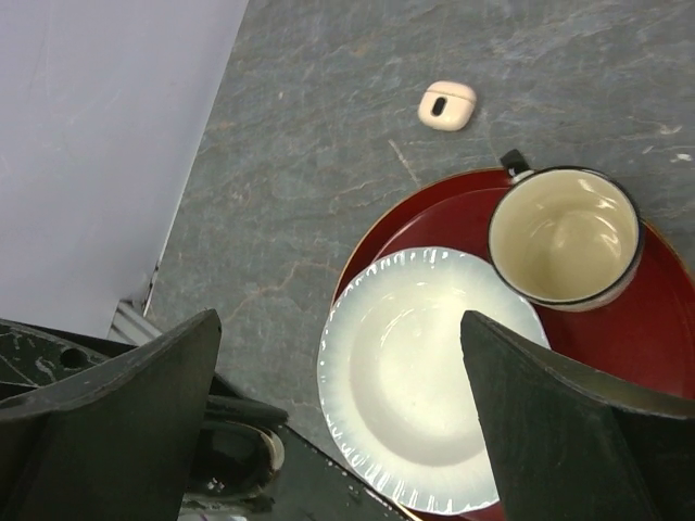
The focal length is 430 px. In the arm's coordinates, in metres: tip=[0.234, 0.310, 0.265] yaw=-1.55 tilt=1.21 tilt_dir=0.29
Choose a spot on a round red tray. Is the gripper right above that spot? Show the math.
Round red tray: at (635, 339)
Where the gripper would land: (516, 348)
Error right in the image ≈ 0.083 m
Error up in the image ≈ 0.003 m
Image right, in the arm's axes = (cos(yaw), sin(yaw)) = (cos(-1.55), sin(-1.55)) = (0.021, -1.000)
Image up, in the arm's axes = (-sin(yaw), cos(yaw)) = (1.000, 0.021)
Move = error right * image right + error up * image up = 0.083 * (0.021, -1.000) + 0.003 * (1.000, 0.021) = (0.005, -0.083) m
Goal = tip + move = (0.234, 0.310) + (0.005, -0.083) = (0.239, 0.227) m
Distance to move = sqrt(0.005^2 + (-0.083)^2) = 0.083 m
Lined up (within 0.02 m)? 0.083 >= 0.02, so no
